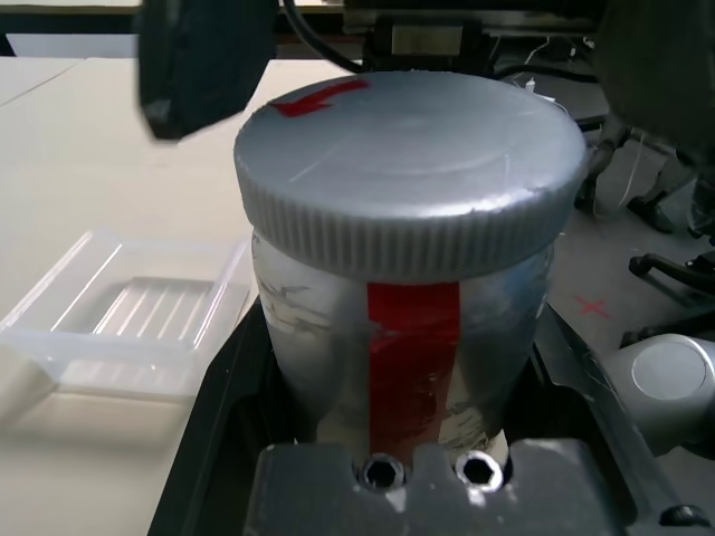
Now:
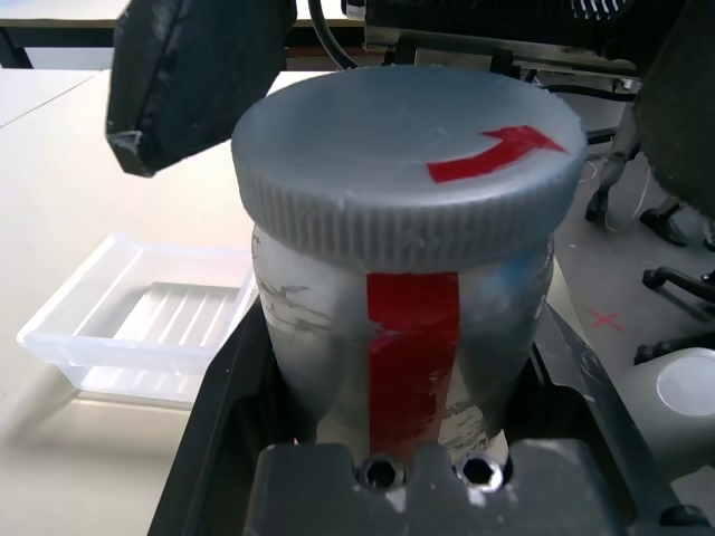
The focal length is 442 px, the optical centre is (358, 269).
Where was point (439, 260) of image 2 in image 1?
moved
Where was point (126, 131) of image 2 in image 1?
moved
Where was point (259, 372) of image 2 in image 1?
on the gripper
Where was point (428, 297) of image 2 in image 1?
moved
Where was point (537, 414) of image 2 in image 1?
on the gripper
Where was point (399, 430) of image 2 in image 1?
on the gripper
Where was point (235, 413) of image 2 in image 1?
on the gripper
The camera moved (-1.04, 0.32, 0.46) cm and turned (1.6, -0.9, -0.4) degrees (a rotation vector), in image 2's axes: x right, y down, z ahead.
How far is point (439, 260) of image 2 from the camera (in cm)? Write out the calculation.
Same point in image 1: it moved, so can't triangulate
Estimated depth ≈ 5.7 cm
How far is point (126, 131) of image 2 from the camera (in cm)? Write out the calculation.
Same point in image 1: it moved, so can't triangulate
Estimated depth ≈ 7.1 cm
